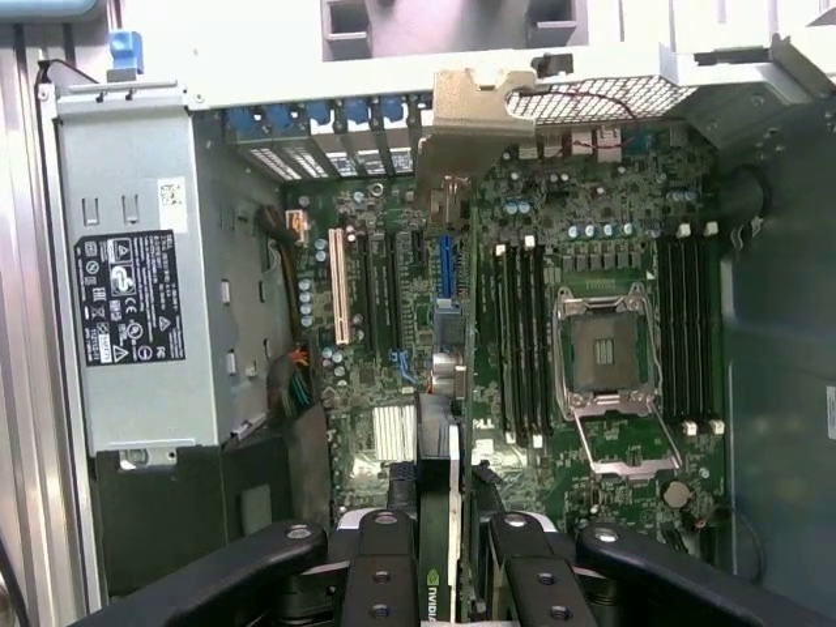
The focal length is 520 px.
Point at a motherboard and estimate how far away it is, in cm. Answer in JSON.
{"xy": [576, 288], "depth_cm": 39.0}
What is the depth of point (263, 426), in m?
0.303
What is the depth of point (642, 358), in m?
0.392
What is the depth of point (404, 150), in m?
0.328
